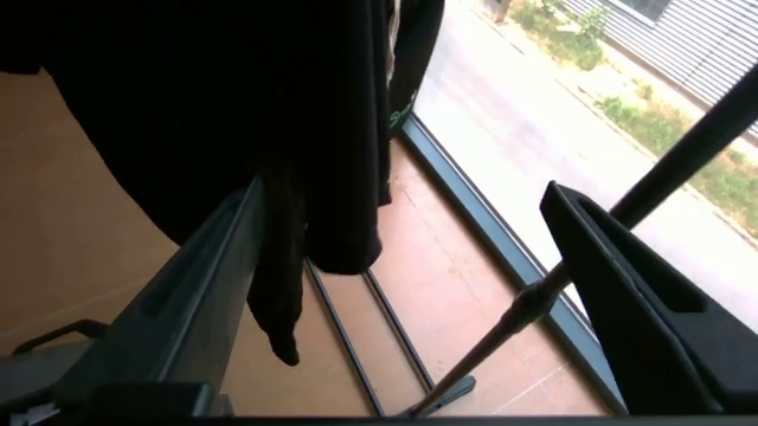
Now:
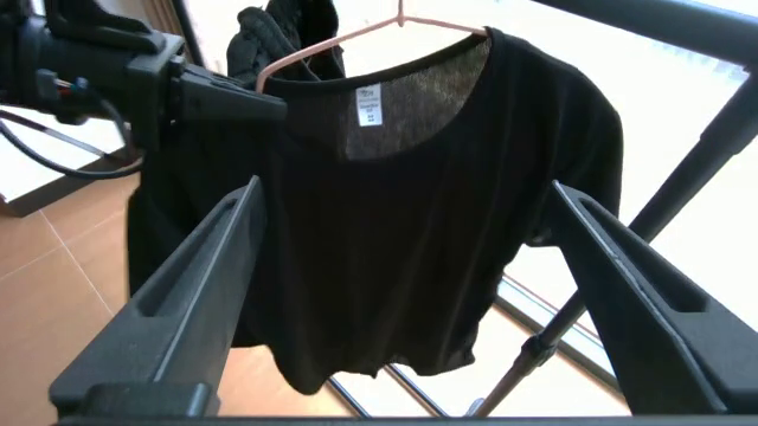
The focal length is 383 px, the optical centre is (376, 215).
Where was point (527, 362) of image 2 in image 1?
[517, 315]
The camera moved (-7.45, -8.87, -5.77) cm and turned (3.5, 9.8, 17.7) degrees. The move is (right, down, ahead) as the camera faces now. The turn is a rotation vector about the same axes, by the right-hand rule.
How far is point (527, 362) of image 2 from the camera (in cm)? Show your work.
Same point in image 1: (517, 315)
Lens distortion: small
Without the rotation = (517, 315) rotated by (-3.5, -9.8, -17.7) degrees = (475, 298)
Shift in y = 298 - 362 = -64 px
Pixels from centre = 298 - 215 = 83 px
Depth = (focal length * move down - pixels from centre * move ahead) / shift = (383 * (-8.87) - 83 * (-5.77)) / (-64) = (-3397.21 - (-478.91)) / (-64) = -2918.3 / (-64) = 45.6 cm
